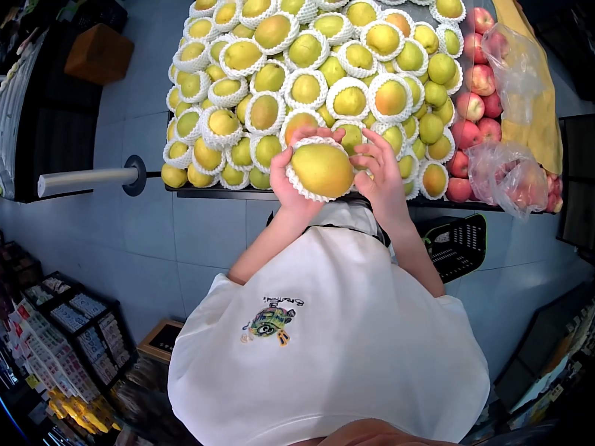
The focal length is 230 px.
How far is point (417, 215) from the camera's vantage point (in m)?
1.384

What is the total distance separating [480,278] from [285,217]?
152.6 cm

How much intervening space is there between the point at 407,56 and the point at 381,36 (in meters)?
0.071

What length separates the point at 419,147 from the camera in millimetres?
458

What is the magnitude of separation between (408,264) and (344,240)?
0.404ft

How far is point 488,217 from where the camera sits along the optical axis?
1035 mm

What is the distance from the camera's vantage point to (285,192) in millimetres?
329

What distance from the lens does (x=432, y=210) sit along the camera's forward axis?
138.0 centimetres

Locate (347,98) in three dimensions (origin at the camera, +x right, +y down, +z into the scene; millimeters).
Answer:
(95, -230, 373)

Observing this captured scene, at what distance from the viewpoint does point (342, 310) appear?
274mm

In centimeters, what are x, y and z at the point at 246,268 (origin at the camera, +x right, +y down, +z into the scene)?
(-9.1, 8.4, 40.1)

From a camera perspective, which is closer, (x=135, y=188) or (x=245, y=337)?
(x=245, y=337)

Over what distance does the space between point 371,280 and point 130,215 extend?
1.944m

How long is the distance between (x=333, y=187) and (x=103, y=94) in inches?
97.93

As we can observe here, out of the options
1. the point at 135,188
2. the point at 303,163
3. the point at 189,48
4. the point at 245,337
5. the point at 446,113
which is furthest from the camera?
the point at 135,188

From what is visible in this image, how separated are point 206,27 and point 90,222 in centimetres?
227.8

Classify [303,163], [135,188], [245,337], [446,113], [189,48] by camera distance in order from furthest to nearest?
[135,188], [446,113], [189,48], [303,163], [245,337]

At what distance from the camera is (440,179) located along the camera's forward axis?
48.8 centimetres

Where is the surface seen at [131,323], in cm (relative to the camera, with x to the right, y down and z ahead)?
(-174.4, 110.4, 176.7)

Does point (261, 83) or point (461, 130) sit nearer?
point (261, 83)

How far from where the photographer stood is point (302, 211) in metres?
0.353

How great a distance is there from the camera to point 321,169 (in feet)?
0.922
